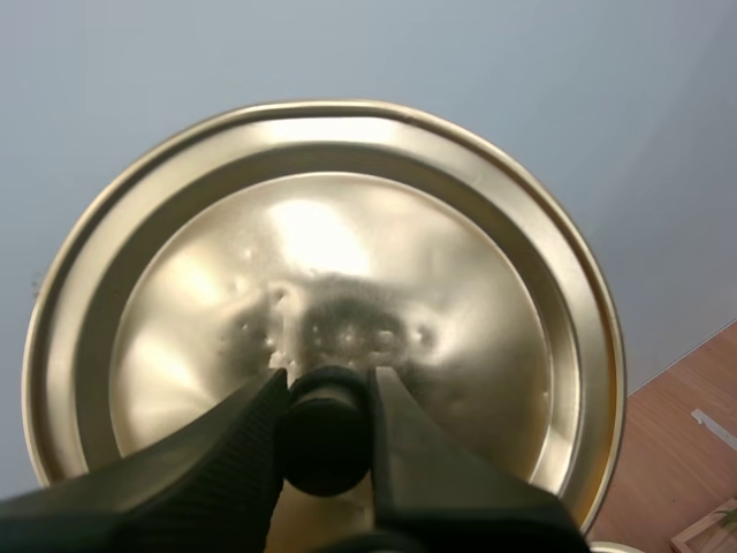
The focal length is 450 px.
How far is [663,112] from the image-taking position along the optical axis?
0.365 metres

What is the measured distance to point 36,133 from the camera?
0.235 metres

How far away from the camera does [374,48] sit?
0.268m

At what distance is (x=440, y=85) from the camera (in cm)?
29.1

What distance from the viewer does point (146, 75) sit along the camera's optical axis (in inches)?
9.38

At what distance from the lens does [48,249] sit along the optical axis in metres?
0.262

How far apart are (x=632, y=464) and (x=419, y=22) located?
53.5cm

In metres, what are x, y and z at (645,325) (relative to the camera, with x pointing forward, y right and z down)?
(0.516, 0.312, 0.058)

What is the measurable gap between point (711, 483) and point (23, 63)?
68.2cm

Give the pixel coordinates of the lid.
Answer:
[344,255]

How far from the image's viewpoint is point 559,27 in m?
0.299

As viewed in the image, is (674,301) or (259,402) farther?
(674,301)

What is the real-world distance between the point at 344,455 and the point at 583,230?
14.00 inches

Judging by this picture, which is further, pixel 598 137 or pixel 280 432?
pixel 598 137

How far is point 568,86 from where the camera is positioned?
32.2 cm

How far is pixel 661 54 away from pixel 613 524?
18.76 inches

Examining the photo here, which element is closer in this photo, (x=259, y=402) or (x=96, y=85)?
(x=259, y=402)

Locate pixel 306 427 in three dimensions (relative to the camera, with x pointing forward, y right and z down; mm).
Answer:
(111, -17, 38)
